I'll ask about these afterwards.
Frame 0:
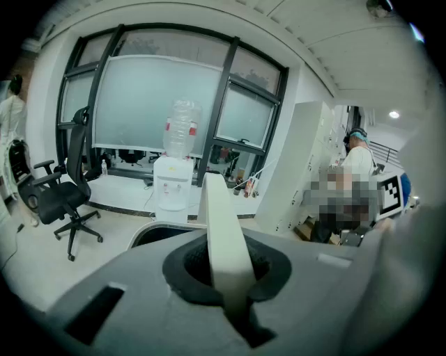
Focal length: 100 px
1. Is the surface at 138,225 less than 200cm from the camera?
yes
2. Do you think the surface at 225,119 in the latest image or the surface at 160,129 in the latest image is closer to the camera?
the surface at 160,129 in the latest image
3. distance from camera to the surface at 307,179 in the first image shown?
107.6cm
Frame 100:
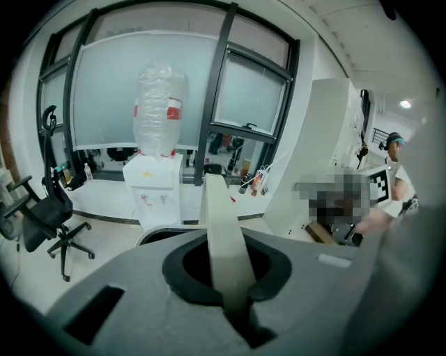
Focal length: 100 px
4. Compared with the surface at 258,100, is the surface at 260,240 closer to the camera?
yes
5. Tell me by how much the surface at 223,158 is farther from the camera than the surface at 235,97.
48.8cm
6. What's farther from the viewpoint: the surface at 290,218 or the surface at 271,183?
the surface at 271,183
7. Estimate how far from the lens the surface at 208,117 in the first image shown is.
123.3cm
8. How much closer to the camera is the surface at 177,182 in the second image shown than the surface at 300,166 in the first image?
53.4cm
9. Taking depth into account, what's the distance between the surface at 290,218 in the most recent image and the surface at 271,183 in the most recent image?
49.0cm
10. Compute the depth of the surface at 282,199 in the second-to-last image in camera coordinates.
123.3cm
